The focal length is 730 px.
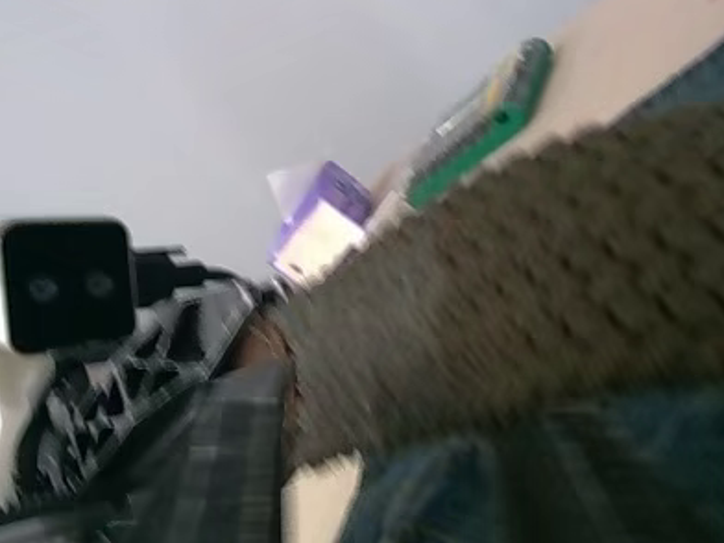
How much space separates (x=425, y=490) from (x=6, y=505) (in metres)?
0.19

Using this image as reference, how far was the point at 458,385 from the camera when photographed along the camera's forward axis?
9.7 cm

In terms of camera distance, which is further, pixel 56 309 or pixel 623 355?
pixel 56 309

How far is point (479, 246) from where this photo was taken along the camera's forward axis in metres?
0.10

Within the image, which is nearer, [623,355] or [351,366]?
[623,355]

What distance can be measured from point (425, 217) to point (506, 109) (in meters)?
0.49

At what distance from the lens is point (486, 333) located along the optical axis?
9.6 centimetres

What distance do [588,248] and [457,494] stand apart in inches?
8.93

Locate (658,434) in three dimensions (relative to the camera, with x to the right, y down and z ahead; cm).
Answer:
(9.0, 5.0, 21.8)

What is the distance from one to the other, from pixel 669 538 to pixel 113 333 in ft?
0.61

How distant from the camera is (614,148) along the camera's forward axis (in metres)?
0.10

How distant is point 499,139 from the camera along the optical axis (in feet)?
1.91

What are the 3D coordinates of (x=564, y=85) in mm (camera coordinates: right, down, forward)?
(153, -140, 558)

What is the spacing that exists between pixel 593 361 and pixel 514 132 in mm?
509

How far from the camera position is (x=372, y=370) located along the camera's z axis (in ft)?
0.38

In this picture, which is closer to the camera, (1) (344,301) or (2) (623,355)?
(2) (623,355)

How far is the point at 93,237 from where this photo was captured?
21.8 centimetres

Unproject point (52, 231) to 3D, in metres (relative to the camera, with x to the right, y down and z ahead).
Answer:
(-0.091, -0.012, 0.211)

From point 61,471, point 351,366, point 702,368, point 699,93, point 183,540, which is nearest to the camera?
point 183,540

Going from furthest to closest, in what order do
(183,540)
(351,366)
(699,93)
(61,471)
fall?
(699,93) > (61,471) > (351,366) > (183,540)

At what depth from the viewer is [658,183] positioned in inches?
3.67

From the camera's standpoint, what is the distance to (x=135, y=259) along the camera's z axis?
9.51 inches
